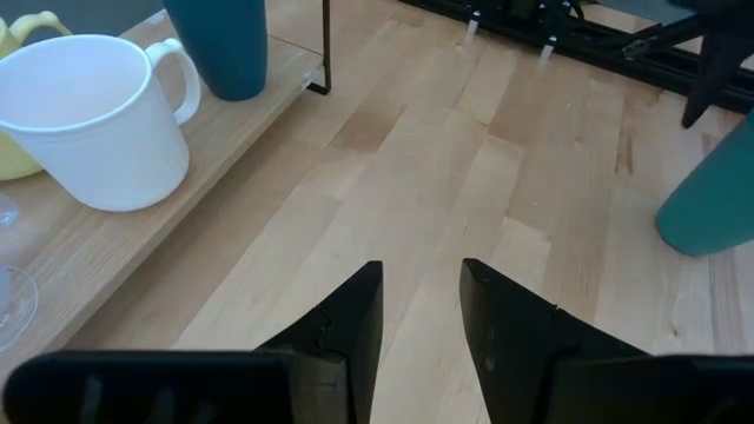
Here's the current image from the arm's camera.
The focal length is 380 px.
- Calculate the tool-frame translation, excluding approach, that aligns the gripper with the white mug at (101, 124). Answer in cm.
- 16.6 centimeters to the left / 3.2 centimeters up
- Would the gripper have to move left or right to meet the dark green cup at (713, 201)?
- Right
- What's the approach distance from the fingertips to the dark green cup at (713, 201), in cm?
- 20.1 centimeters
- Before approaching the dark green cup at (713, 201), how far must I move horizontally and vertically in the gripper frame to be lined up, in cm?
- 26.4 centimeters to the right / 3.9 centimeters down
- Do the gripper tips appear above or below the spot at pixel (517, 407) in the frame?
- Above
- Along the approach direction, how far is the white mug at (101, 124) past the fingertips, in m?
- 0.118 meters
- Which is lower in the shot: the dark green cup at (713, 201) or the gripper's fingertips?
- The gripper's fingertips
